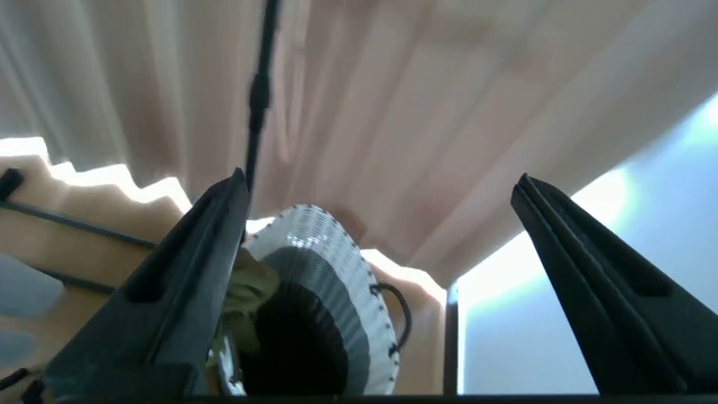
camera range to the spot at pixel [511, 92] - 74.2 centimetres
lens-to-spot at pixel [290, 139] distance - 94.0 centimetres
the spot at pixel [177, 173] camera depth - 112.3 centimetres
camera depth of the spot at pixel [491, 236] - 115.9 centimetres
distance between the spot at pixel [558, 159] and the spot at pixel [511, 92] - 23.7 centimetres
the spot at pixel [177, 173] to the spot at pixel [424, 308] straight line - 94.9 centimetres
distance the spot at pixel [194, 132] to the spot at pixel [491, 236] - 93.6 centimetres
